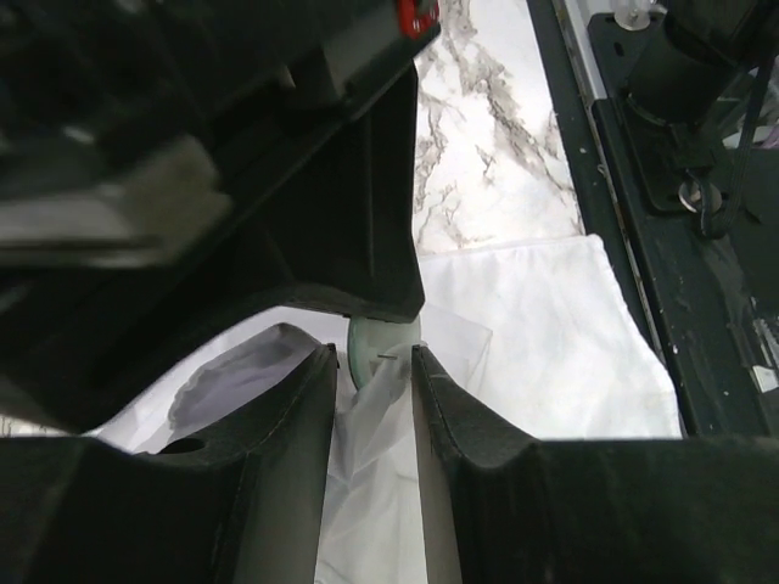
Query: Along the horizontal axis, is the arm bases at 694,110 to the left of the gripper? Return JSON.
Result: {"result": false}
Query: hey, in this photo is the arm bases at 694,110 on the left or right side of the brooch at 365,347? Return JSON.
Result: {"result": "right"}
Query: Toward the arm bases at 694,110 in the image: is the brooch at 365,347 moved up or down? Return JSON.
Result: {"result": "up"}
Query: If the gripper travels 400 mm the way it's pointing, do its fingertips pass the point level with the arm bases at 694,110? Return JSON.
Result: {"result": true}
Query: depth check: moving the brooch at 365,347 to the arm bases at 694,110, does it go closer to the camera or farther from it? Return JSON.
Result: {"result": "farther"}
